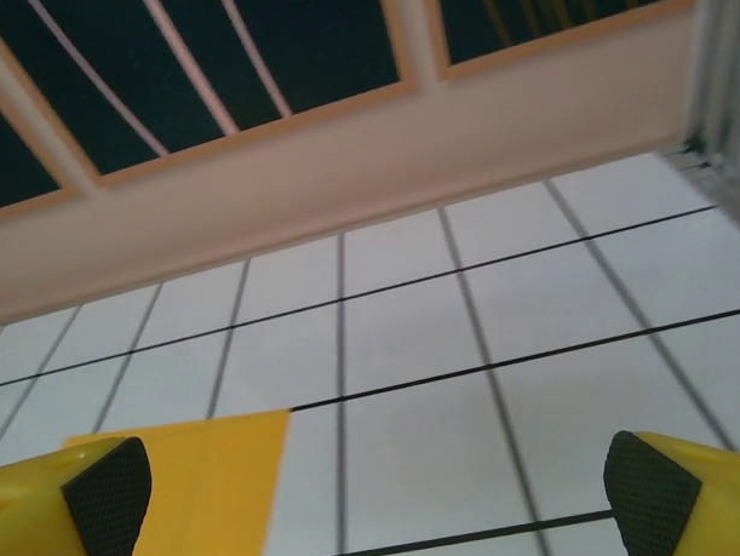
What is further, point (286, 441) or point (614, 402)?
point (286, 441)

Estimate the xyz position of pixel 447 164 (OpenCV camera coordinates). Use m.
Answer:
(0.077, -0.113, 0.477)

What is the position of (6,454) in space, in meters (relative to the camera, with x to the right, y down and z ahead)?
(-0.288, 0.140, 0.372)

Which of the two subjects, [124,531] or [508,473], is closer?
[124,531]

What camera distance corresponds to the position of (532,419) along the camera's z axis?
273 millimetres

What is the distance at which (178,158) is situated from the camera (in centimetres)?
46.1

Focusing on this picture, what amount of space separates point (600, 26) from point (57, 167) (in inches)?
20.28

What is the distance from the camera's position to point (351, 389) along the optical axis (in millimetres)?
326

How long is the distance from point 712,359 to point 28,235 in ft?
2.02

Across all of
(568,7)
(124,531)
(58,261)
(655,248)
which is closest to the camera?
(124,531)

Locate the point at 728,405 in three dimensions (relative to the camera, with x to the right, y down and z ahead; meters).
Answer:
(0.188, 0.067, 0.248)

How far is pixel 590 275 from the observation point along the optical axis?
34.2 centimetres

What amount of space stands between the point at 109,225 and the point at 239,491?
344 millimetres

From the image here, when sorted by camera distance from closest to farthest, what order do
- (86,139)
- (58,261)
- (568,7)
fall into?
(568,7), (86,139), (58,261)

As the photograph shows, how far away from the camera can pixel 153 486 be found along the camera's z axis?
0.31 metres

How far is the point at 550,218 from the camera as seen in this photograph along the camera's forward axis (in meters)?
0.40

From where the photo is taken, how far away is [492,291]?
0.36 m

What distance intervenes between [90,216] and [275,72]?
252 millimetres

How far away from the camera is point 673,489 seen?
7.3 cm

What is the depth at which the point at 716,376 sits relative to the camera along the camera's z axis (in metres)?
0.26

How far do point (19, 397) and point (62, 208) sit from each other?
0.19 meters

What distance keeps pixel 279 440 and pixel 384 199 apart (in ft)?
0.90

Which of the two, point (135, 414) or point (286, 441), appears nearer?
point (286, 441)
